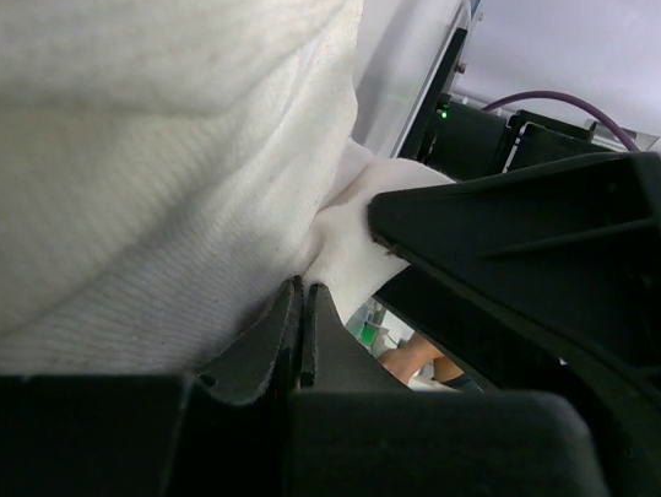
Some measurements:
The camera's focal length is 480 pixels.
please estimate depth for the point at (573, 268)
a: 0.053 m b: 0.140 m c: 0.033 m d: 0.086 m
b
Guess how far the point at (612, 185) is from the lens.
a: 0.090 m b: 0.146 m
b
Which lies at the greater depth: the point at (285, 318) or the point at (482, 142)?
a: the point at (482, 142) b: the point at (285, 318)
a
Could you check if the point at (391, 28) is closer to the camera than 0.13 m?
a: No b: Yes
a
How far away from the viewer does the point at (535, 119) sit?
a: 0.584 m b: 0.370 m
b
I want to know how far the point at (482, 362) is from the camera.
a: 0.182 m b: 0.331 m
a
